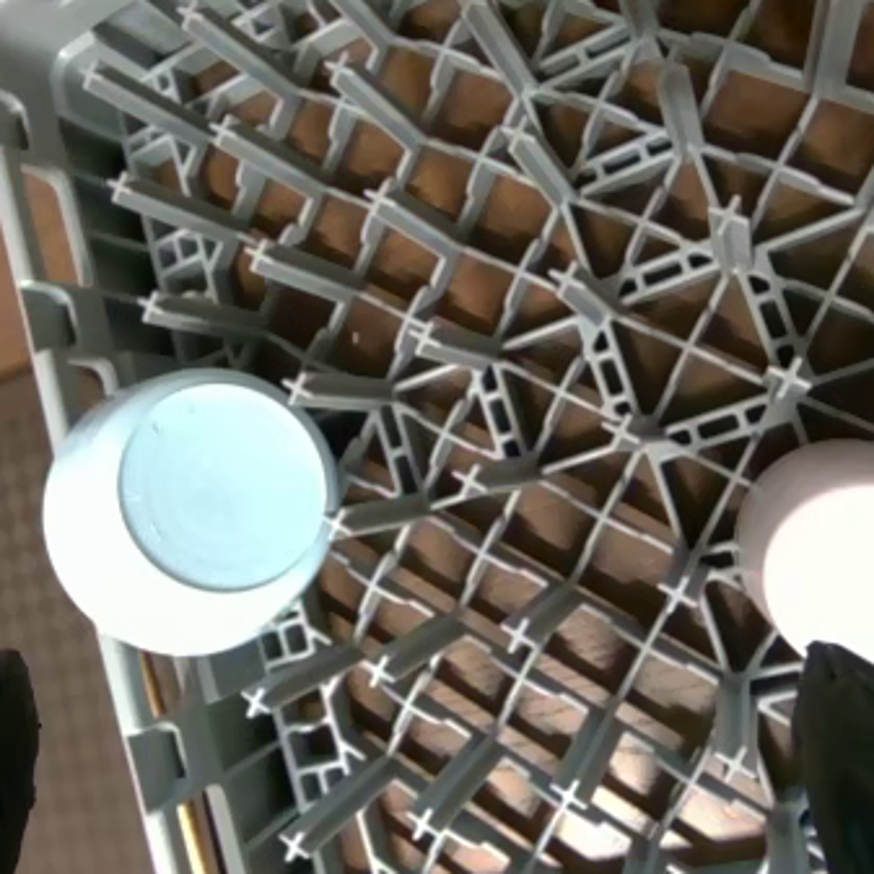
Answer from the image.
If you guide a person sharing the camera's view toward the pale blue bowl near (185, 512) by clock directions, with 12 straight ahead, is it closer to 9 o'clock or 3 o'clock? 9 o'clock.
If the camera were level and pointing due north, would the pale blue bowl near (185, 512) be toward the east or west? West.
